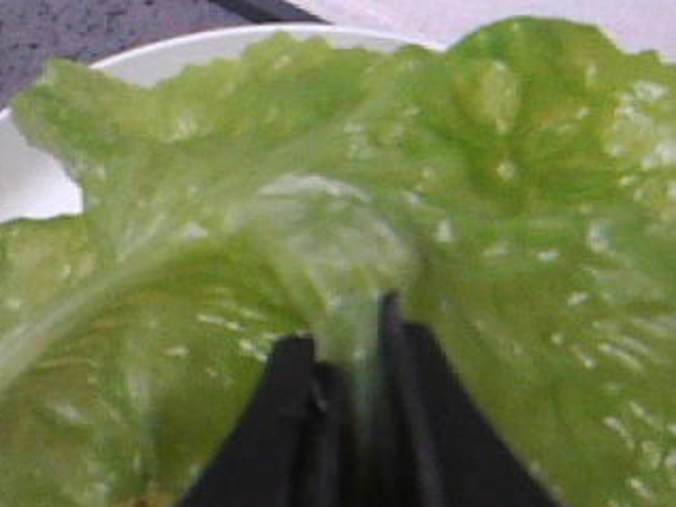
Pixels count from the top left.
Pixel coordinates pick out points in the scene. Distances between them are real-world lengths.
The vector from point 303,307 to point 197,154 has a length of 1.2 inches.
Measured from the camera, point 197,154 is 5.8 inches away.
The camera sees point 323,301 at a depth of 5.1 inches.
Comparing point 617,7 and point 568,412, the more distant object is point 617,7.
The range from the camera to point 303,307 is 5.2 inches.
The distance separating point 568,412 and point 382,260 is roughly 1.3 inches.
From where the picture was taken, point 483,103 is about 6.2 inches away.
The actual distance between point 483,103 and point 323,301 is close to 1.9 inches.
